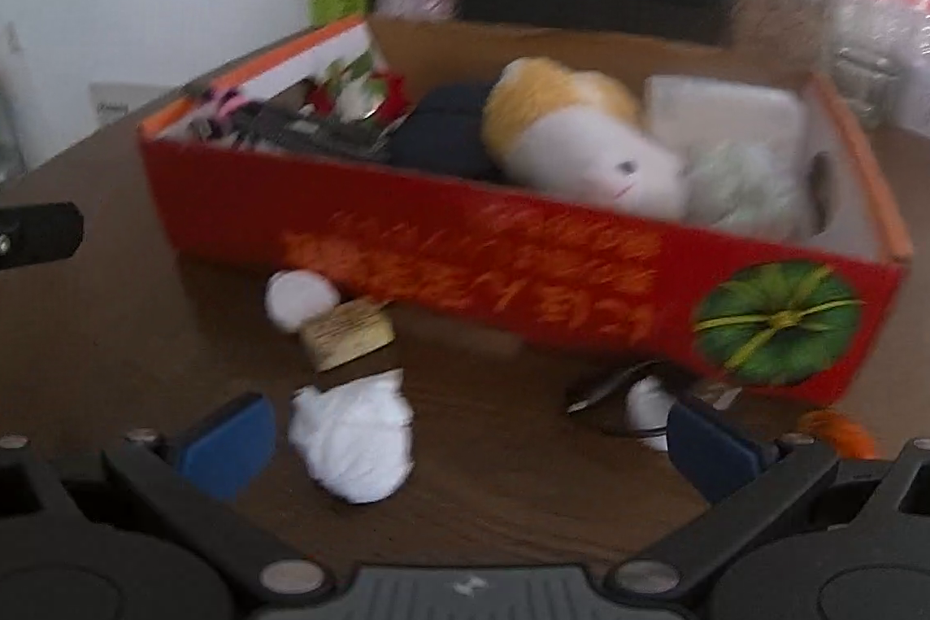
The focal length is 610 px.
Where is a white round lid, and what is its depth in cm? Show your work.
Location: (301, 300)
Edge pixels: (267, 315), (325, 278)
Apparent size = √((325 − 267)² + (315 − 278)²) = 69 px
True size ≈ 3.0 cm
Distance from the camera = focal length × true size ÷ apparent size = 610 × 3.0 ÷ 69 = 26.5 cm
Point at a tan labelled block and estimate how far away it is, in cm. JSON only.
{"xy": [344, 337], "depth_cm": 23.2}
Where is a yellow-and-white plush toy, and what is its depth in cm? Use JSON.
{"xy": [585, 141], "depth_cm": 26.7}
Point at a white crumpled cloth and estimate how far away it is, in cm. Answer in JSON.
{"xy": [358, 434], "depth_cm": 18.0}
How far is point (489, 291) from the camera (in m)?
0.229
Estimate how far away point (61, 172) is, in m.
0.400
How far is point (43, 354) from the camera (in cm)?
23.5
